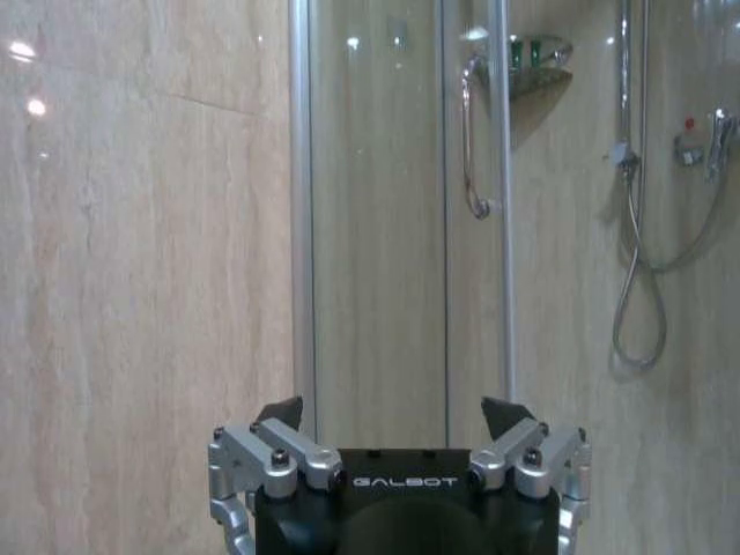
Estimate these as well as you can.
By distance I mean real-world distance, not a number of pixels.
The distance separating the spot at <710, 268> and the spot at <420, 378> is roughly 0.849 m.
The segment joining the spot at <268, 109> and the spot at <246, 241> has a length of 0.205 m.
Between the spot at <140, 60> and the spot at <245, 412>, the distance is 0.493 m.
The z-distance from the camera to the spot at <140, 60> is 0.616 m.
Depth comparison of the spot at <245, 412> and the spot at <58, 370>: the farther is the spot at <245, 412>.
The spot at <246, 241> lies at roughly 0.726 m from the camera.
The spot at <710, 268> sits 0.919 m from the camera.
